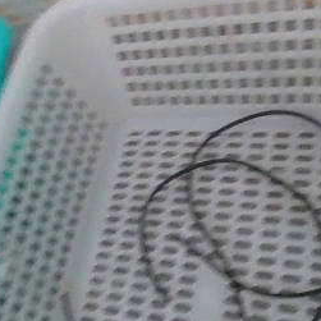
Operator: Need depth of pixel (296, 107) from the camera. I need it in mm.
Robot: Pixel (296, 107) sits 367 mm from the camera.
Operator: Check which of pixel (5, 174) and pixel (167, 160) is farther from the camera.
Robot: Between pixel (5, 174) and pixel (167, 160), the greater distance from the camera belongs to pixel (167, 160).
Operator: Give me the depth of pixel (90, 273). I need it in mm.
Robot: The distance from the camera to pixel (90, 273) is 347 mm.
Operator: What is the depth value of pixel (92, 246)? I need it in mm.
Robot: Pixel (92, 246) sits 357 mm from the camera.
